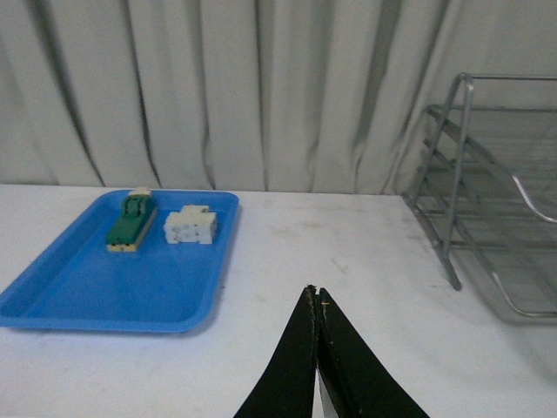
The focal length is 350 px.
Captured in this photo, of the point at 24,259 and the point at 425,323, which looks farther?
the point at 24,259

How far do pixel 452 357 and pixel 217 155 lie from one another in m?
0.50

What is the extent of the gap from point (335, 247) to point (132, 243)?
32.4 cm

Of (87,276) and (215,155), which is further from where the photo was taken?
(215,155)

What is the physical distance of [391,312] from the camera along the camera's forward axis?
0.46 meters

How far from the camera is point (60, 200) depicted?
27.34 inches

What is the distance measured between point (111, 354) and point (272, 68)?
0.47 metres

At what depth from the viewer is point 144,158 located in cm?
68.7

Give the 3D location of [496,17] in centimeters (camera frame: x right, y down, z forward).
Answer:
(33.1, -29.7, 52.1)

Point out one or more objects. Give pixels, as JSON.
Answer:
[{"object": "tray", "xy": [88, 297]}]

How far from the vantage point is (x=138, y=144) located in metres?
0.67

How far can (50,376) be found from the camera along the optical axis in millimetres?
370

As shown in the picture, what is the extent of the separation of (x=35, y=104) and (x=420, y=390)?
748mm

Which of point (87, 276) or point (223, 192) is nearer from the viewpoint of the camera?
point (87, 276)

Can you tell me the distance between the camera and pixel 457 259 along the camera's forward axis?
21.58 inches

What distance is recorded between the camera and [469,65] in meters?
0.56

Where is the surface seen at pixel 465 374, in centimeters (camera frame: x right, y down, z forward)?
(20.7, 17.7, 38.1)

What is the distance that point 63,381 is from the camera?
1.198 ft
